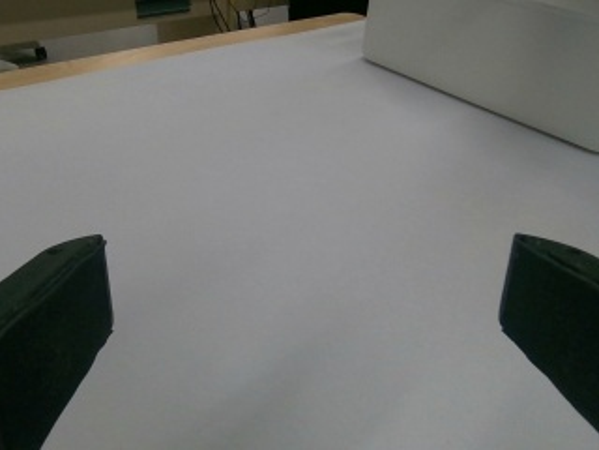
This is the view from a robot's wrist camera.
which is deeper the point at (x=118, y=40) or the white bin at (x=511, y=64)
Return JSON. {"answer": "point at (x=118, y=40)"}
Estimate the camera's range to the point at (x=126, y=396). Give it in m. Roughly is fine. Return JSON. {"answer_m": 0.15}
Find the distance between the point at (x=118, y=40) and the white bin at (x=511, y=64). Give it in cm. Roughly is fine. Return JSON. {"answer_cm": 188}
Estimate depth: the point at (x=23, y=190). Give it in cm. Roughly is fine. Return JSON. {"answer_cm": 23}
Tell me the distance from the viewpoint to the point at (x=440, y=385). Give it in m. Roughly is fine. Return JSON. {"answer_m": 0.17}
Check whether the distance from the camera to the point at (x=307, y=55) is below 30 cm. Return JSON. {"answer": false}
